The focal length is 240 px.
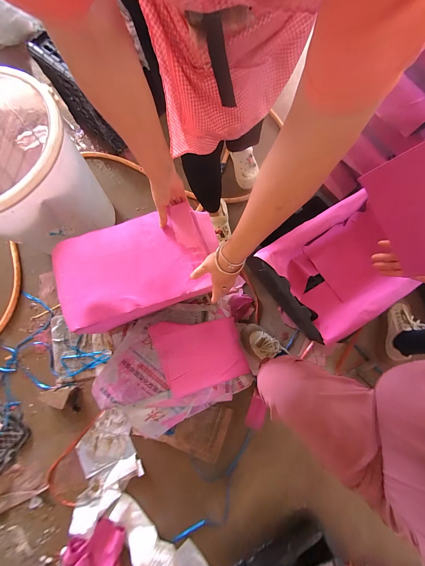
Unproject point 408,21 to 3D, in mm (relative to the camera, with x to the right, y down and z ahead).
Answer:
(131, -176, 160)

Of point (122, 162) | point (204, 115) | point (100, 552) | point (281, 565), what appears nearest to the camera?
point (204, 115)

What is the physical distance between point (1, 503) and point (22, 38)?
6.972 ft

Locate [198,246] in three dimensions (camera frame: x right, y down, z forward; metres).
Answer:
(-0.034, -0.089, 0.587)

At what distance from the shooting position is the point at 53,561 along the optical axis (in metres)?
0.830

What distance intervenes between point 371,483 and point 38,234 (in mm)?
1103

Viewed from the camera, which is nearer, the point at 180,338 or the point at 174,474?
the point at 180,338

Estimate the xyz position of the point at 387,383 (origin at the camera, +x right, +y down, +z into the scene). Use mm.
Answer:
(413, 237, 566)

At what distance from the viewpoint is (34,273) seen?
1.030 m

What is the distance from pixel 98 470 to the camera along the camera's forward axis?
2.877 feet

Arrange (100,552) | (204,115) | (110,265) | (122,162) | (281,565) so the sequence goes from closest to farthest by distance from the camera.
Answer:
1. (204,115)
2. (110,265)
3. (281,565)
4. (100,552)
5. (122,162)

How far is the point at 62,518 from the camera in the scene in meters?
0.838

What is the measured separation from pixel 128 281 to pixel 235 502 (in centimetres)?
86.4

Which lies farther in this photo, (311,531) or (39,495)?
(39,495)

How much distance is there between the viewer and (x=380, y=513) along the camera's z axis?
515mm

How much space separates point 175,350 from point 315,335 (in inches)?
14.18

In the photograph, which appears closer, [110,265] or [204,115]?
[204,115]

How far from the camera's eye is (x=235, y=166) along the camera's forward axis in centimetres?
106.8

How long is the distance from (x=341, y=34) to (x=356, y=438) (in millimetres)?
619

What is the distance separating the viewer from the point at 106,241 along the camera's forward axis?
61.0cm

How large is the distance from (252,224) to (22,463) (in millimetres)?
1183

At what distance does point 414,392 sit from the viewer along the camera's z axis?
0.504 m

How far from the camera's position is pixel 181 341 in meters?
0.648
